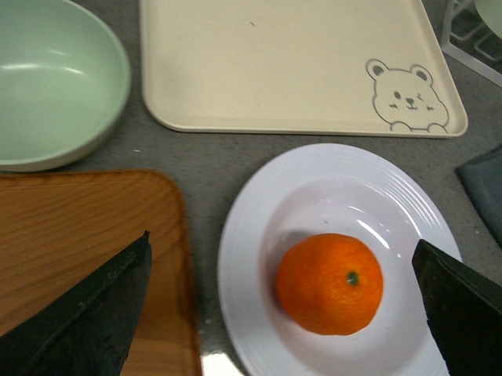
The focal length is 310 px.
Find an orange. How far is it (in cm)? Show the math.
Location: (328, 278)
Edges: (276, 284), (383, 284)
Size in the image = 383 - 276 = 107 px
Real size ≈ 7.2 cm
Distance from the camera = focal length * real size / size in the image = 310 * 7.2 / 107 = 20.9 cm
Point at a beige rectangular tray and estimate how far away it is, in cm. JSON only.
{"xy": [246, 66], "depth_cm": 32.9}
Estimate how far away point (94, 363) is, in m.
0.072
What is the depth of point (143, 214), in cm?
23.5
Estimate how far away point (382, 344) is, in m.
0.249
